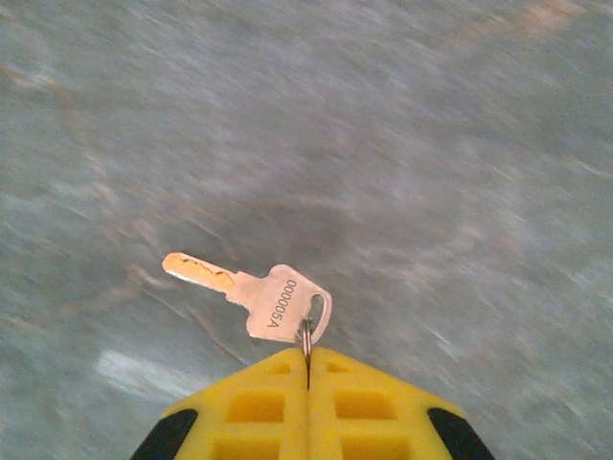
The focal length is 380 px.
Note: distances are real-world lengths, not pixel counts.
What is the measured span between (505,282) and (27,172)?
0.508 ft

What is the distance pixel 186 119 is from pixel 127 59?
2.5 centimetres

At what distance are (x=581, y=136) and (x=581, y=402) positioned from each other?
0.293 ft

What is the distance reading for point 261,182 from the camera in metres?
0.117

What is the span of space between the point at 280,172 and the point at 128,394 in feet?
0.283

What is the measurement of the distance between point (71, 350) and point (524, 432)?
0.153m

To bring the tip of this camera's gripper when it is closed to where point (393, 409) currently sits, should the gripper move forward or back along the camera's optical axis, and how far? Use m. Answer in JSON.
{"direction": "back", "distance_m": 0.027}

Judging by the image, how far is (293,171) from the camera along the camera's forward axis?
0.117 metres

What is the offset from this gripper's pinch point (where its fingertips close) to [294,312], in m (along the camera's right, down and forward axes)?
(-0.005, -0.008, 0.025)

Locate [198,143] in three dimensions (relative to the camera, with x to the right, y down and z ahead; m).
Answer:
(-0.034, -0.026, 0.115)

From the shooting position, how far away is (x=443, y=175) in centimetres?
11.9

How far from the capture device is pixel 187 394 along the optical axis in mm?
121

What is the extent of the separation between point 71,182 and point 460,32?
5.08 inches

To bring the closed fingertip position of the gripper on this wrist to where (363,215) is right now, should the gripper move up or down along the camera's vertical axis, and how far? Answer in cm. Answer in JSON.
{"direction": "up", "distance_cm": 3.9}

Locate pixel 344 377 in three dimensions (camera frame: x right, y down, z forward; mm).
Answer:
(7, 30, 75)

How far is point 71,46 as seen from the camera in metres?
0.111

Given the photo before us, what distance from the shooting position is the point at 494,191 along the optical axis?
0.393 feet

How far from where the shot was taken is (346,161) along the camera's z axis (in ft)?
0.384

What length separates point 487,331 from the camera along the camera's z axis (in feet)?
0.404

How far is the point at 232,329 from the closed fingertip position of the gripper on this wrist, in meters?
0.037

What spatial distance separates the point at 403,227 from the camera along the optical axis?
11.9cm

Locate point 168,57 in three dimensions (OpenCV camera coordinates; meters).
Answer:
(-0.043, -0.051, 0.113)
